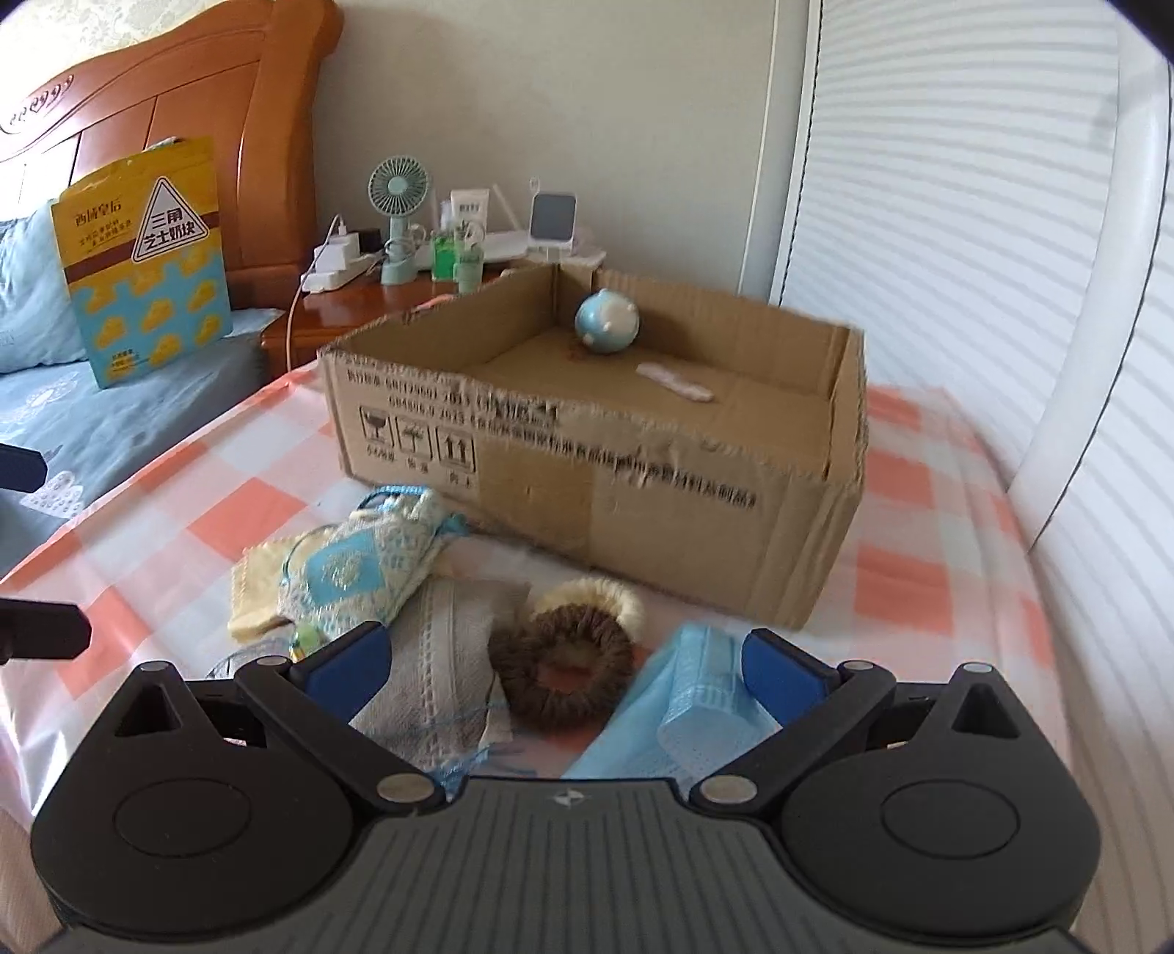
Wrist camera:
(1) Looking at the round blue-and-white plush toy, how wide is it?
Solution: approximately 4.6 cm
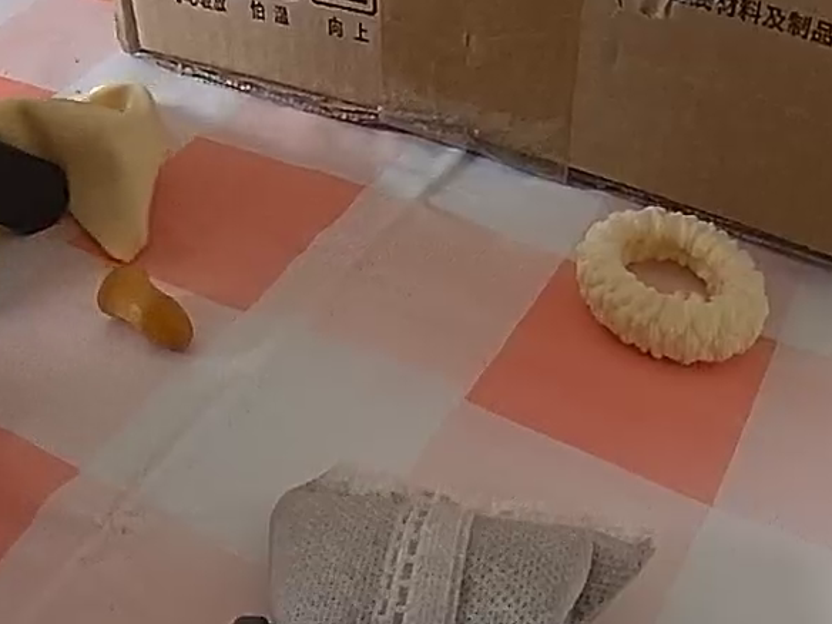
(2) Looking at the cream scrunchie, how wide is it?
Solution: approximately 4.6 cm
